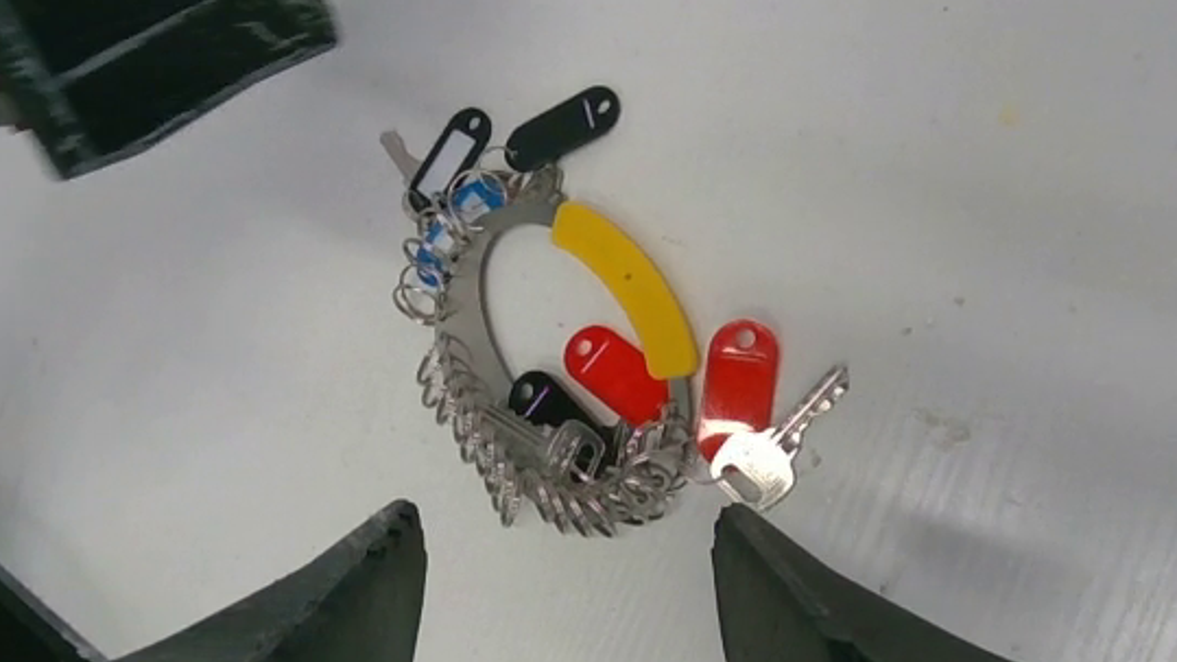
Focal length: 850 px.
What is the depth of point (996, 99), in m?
0.250
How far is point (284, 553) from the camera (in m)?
0.370
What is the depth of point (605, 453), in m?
0.298
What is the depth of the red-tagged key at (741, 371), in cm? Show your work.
Physical size ≈ 3.8 cm
Endpoints: (733, 434), (748, 319)
Size in pixels = √((748 − 733)² + (434 − 319)²) = 116 px
Distance from the camera = focal length × physical size ÷ size in pixels = 850 × 3.8 ÷ 116 = 27.8 cm
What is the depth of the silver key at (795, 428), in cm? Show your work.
Physical size ≈ 5.3 cm
Endpoints: (730, 494), (849, 375)
Size in pixels = √((849 − 730)² + (494 − 375)²) = 168 px
Distance from the camera = focal length × physical size ÷ size in pixels = 850 × 5.3 ÷ 168 = 26.8 cm
